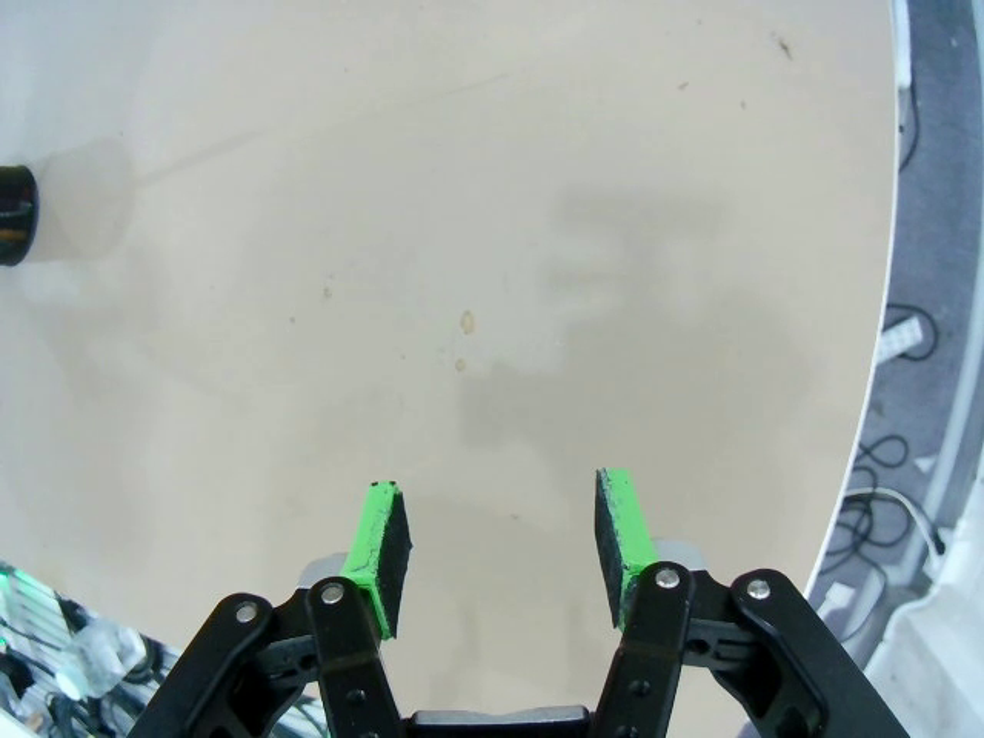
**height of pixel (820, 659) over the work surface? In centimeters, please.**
About 21.0 centimetres.

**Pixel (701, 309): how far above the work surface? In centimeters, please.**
About 0.0 centimetres.

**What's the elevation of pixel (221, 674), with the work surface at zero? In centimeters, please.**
About 22.0 centimetres.

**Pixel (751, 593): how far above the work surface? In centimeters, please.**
About 19.1 centimetres.

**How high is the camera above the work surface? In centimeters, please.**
About 28.1 centimetres.

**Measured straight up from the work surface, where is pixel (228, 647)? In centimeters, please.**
About 21.4 centimetres.

